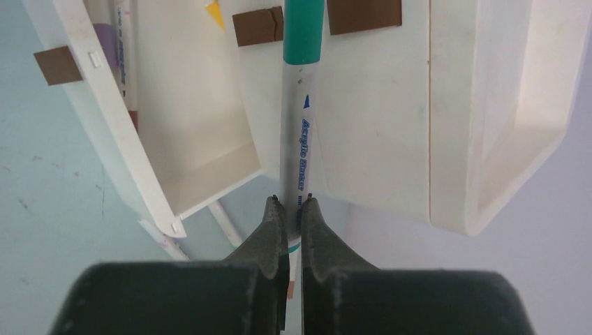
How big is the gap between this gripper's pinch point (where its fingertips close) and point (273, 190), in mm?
256

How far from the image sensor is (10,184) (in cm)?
21.1

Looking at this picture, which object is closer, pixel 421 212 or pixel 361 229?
pixel 421 212

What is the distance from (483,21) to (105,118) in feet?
0.669

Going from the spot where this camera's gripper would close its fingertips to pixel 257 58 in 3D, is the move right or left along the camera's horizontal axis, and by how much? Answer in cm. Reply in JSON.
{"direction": "left", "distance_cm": 2.7}

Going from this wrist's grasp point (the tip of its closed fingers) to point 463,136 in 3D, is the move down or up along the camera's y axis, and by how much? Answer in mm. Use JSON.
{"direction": "up", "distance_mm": 32}

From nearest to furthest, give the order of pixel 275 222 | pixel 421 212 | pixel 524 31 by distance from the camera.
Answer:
pixel 275 222, pixel 421 212, pixel 524 31

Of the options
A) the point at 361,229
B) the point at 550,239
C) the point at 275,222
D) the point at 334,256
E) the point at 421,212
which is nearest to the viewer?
the point at 334,256

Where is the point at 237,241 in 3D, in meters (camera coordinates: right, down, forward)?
(-0.073, 0.090, 0.363)

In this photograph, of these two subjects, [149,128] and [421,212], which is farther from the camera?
[149,128]

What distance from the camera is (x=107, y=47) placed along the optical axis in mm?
221

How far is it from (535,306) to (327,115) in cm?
38.6

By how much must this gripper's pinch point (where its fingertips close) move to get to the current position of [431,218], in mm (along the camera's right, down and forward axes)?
(81, 13, 30)

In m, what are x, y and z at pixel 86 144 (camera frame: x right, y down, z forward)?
(-0.170, -0.019, 0.239)

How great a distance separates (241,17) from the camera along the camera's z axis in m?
0.194

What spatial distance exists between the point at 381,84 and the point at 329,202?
1.172 feet

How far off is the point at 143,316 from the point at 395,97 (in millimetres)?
154

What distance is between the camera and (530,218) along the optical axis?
37.2cm

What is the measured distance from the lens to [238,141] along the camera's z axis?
0.334 m

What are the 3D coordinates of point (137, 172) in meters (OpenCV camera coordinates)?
(-0.108, 0.003, 0.200)

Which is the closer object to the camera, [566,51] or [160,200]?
[160,200]

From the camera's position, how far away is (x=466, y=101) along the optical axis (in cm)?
13.7

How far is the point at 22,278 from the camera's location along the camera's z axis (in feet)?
0.739

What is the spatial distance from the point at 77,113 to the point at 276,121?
6.09 inches

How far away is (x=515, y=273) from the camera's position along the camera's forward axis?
0.382m

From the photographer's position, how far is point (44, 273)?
0.234 meters

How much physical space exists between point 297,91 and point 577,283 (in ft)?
1.422
